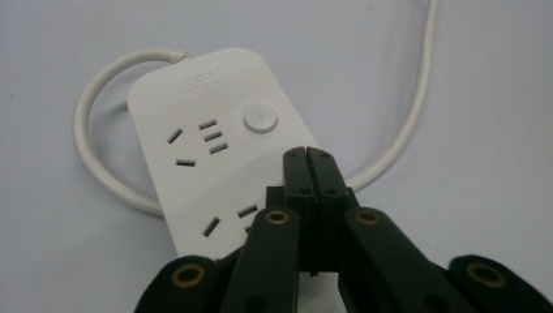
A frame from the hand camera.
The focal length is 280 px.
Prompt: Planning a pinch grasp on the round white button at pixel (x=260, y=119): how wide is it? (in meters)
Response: 0.014 m

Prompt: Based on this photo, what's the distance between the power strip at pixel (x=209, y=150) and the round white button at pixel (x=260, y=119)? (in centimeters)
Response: 2.5 cm

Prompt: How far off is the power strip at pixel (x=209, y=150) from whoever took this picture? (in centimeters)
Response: 11.7 cm

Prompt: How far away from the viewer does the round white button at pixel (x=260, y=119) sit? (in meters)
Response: 0.122 m

